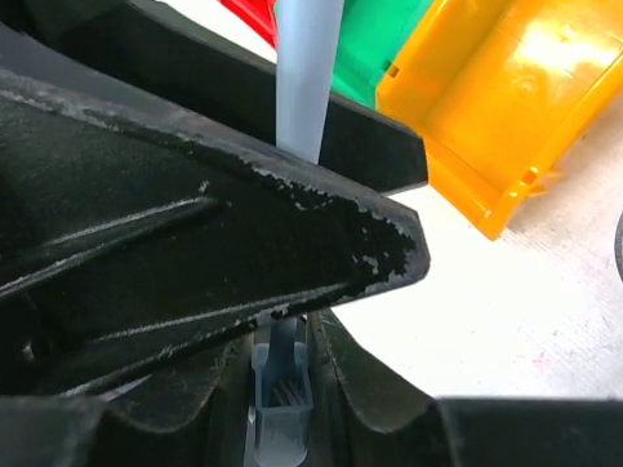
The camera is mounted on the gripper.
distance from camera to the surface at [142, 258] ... 3.4 inches.
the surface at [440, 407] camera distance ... 1.3 inches.
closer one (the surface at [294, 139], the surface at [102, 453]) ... The surface at [102, 453].
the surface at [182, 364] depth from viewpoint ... 3.6 inches.
